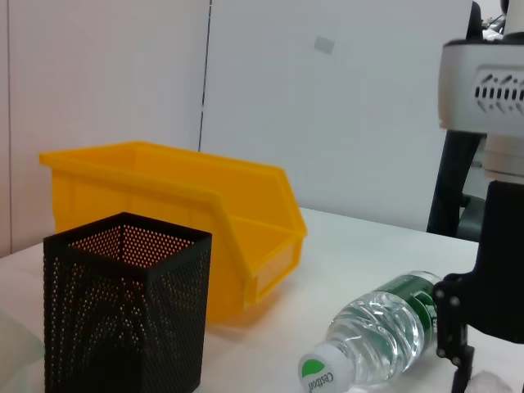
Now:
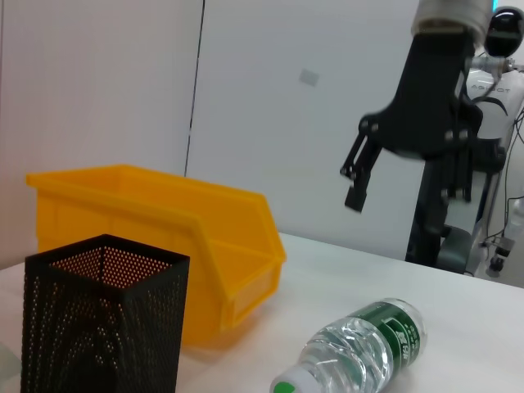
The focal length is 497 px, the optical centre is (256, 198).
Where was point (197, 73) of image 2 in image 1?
[208, 45]
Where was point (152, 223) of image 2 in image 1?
[171, 200]
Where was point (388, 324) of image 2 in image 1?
[417, 298]
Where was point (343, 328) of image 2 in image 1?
[370, 303]
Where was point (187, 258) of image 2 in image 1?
[210, 235]
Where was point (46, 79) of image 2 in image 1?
[55, 54]
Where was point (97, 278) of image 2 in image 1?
[118, 258]
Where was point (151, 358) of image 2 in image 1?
[177, 337]
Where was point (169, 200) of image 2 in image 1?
[185, 176]
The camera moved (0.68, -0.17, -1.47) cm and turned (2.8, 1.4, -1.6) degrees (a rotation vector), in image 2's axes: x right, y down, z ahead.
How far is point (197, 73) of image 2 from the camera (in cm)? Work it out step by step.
Same point in image 1: (208, 45)
Lens distortion: small
With the camera's turn undone = (208, 45) rotated by (-2.8, -1.4, 1.6) degrees = (200, 69)
Parallax in y = 69 − 73 = -4 px, too small to triangulate
Depth by eye ≈ 85.8 cm
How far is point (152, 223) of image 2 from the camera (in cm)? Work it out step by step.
Same point in image 1: (171, 200)
Lens distortion: small
With the camera's turn undone = (171, 200) rotated by (-2.8, -1.4, 1.6) degrees = (158, 222)
Parallax in x = 158 − 152 = 6 px, too small to triangulate
Depth by eye ≈ 41.2 cm
